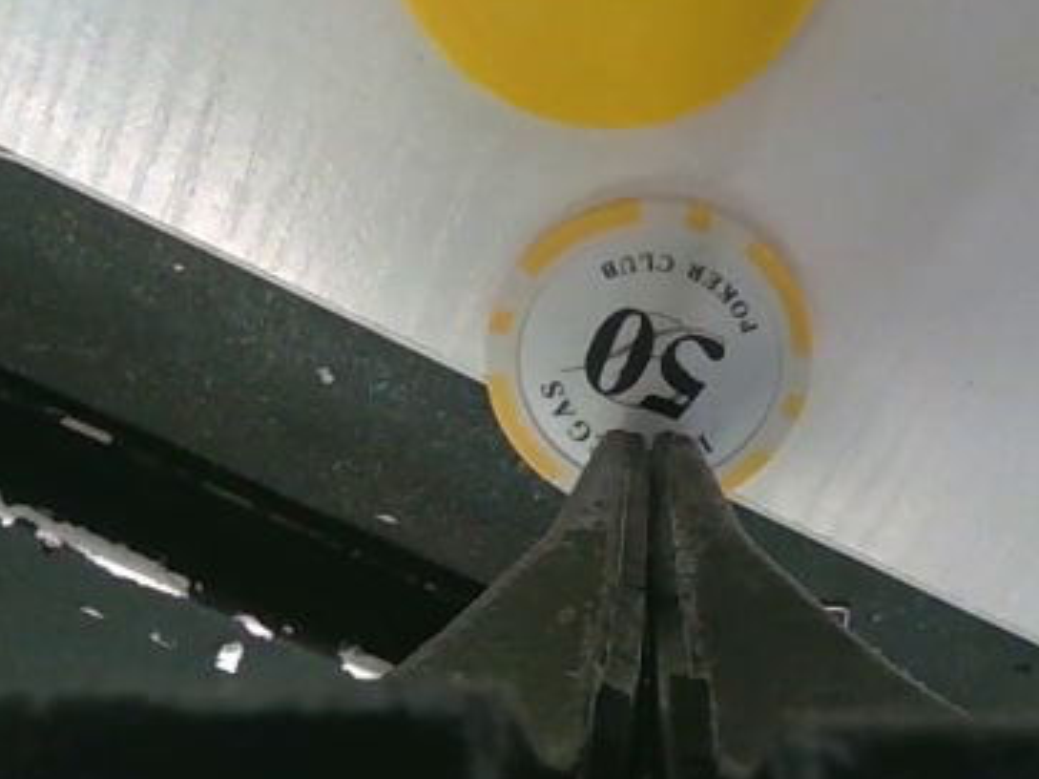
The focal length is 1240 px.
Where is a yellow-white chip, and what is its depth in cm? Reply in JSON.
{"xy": [648, 313], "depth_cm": 15.0}
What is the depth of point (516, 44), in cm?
13.7
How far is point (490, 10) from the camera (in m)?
0.14
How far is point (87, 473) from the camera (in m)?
0.17
